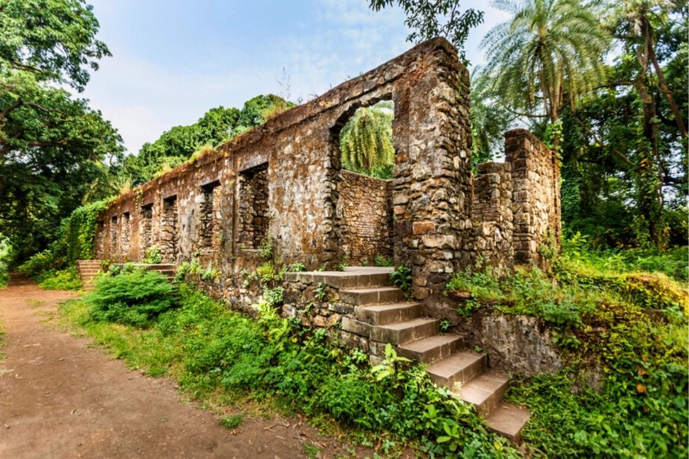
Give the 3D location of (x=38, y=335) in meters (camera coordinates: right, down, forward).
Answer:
(-6.52, 2.27, 6.76)

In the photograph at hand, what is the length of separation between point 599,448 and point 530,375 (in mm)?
957

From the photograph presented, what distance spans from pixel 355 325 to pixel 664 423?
2931mm

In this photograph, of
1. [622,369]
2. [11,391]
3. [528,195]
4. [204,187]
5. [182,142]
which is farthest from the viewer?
[182,142]

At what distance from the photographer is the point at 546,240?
717 centimetres

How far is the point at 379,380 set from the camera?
3.54m

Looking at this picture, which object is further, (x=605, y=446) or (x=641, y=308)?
(x=641, y=308)

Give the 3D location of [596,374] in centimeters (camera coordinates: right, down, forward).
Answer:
(249, 144, 313)

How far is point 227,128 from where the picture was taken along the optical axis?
912 inches

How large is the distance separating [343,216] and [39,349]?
24.3 feet

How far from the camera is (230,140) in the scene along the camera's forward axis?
8078mm

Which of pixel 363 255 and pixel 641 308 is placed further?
pixel 363 255

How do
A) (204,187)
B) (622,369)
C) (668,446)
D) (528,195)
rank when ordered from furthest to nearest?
(204,187), (528,195), (622,369), (668,446)

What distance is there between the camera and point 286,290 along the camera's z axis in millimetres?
5344

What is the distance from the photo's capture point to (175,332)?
6.49 meters

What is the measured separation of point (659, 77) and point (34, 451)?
52.7 ft

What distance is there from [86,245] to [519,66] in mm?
21817

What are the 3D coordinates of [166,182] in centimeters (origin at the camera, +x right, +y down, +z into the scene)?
(-602, -158, 1073)

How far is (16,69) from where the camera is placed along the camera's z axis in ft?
37.4

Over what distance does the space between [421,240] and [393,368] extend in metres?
1.85

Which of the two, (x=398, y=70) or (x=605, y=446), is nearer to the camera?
(x=605, y=446)

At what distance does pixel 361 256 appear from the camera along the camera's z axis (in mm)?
10297

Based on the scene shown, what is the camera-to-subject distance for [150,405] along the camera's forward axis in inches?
159
